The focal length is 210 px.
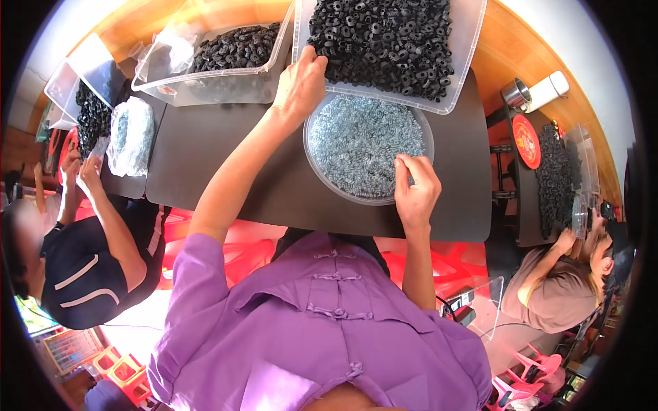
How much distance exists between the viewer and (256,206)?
1.425 feet

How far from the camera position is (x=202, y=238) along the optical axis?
23.7 cm

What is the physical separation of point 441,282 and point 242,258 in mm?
824

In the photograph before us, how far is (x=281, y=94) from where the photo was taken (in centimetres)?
26.8

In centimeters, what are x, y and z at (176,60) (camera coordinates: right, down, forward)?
(-37.9, -35.5, 36.8)

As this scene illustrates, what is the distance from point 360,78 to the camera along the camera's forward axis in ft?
1.061

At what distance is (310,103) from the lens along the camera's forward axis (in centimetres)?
27.3

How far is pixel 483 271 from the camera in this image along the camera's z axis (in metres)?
0.676

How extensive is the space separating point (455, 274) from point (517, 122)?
0.640m

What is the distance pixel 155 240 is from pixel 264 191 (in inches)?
21.05

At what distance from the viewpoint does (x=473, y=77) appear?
404 millimetres

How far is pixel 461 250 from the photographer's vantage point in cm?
91.7

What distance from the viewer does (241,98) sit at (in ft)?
1.212

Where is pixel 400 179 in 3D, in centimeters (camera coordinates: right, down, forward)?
(12.2, -2.5, 30.3)

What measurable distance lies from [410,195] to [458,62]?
27.1cm

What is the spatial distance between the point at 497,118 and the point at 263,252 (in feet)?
3.538

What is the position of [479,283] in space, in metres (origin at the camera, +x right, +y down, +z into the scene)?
(0.668, 0.371, 0.635)

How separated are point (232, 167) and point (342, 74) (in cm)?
23.7

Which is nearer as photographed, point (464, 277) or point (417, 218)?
point (417, 218)
